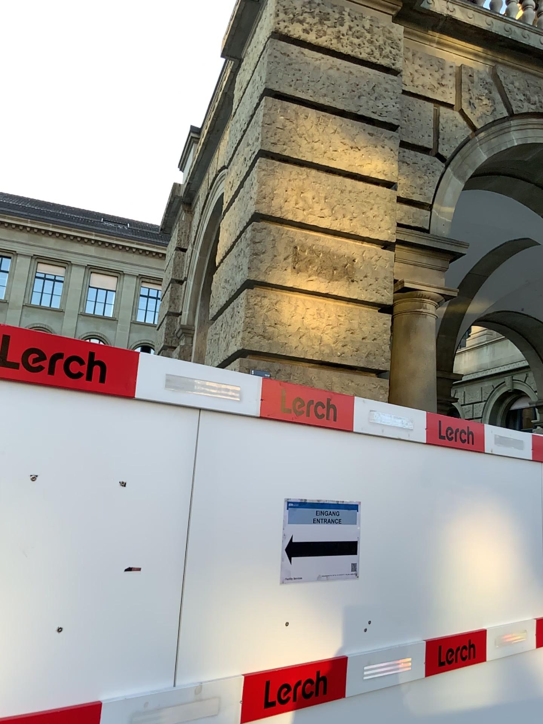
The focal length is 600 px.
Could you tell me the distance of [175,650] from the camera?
186cm

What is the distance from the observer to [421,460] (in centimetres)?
279

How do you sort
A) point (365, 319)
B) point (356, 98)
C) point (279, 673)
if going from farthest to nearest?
point (356, 98) > point (365, 319) > point (279, 673)

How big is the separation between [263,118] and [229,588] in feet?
12.0

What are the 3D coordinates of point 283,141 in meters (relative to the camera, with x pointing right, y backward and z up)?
(0.09, -4.55, 1.61)

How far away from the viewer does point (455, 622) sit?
2854mm

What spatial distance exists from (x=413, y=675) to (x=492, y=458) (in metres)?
1.18

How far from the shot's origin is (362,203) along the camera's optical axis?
15.2 ft

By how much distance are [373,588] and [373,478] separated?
446 mm

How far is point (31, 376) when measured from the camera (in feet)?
5.41

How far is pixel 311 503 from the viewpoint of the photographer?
7.55 ft

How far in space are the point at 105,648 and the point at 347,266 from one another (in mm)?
3322

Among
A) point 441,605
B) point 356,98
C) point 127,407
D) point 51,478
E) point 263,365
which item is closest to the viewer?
point 51,478

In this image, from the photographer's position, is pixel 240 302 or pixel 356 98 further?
pixel 356 98

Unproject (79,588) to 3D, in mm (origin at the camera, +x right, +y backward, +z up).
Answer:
(-536, -1688, -656)

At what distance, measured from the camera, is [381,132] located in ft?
15.8

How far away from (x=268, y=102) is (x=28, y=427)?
372cm

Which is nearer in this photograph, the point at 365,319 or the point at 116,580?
the point at 116,580

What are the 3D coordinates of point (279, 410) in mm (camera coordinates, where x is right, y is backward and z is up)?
(35, -2232, -207)

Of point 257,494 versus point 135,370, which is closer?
point 135,370

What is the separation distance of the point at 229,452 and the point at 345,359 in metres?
2.36

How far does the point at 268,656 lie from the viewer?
6.84ft

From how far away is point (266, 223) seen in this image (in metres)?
4.43
